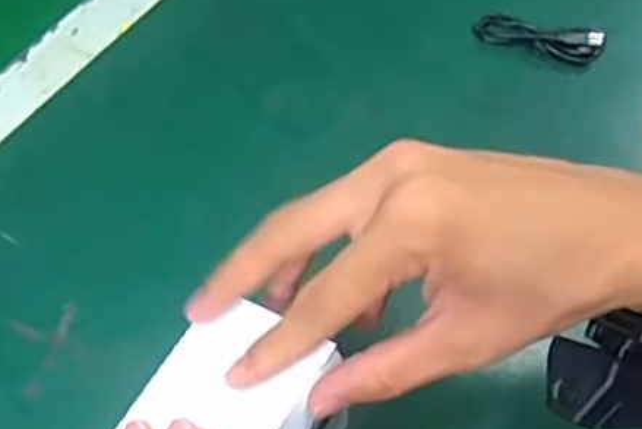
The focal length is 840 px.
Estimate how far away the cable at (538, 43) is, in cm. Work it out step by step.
Endpoints: (471, 29), (604, 50)
Real size ≈ 8.6 cm
Apparent size = √((604 − 471)² + (50 − 29)²) = 135 px
Depth = focal length × real size / apparent size = 840 × 8.6 / 135 = 53.5 cm
